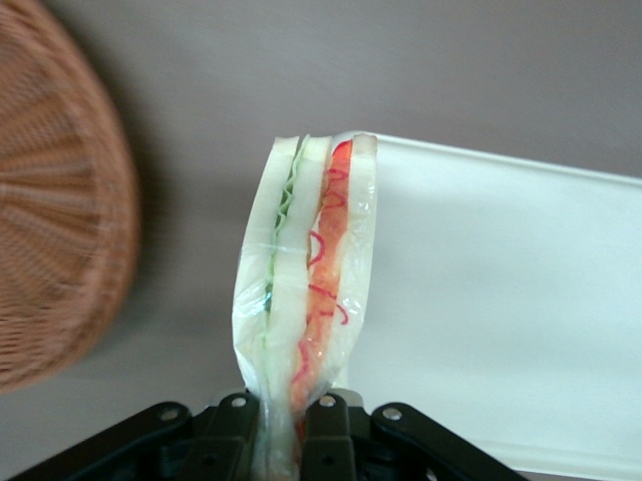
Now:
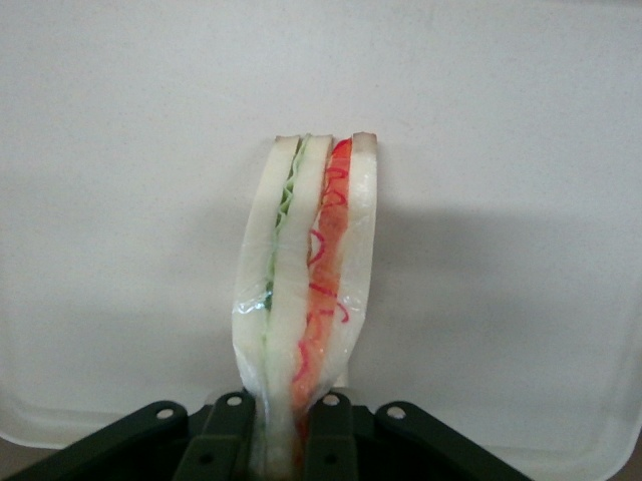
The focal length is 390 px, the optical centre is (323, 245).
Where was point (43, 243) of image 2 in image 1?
hidden
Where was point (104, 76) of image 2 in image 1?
[420, 221]
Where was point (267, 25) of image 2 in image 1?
[528, 201]
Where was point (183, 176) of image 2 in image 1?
[452, 282]
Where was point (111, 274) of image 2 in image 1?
[388, 337]
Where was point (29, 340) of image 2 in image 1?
hidden
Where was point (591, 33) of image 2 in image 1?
out of view
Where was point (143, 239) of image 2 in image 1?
[416, 317]
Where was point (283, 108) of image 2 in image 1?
[526, 248]
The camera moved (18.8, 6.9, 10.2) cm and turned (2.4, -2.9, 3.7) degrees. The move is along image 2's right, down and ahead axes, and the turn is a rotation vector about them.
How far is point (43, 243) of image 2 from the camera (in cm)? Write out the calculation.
Match in image 1: hidden, so can't triangulate
Estimated depth ≈ 20.5 cm
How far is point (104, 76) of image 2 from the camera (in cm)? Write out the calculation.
Match in image 1: (420, 221)
Lens distortion: small
Corrected for the turn = (420, 221) rotated by (-2.4, 2.9, -3.7) degrees = (440, 230)
Shift in x = 440 - 104 = 336 px
Pixels from centre = 440 - 323 = 117 px
Depth = (focal length * move right - pixels from centre * move ahead) / shift = (390 * 18.8 - 117 * 10.2) / 336 = (7332 - 1193.4) / 336 = 6138.6 / 336 = 18.3 cm
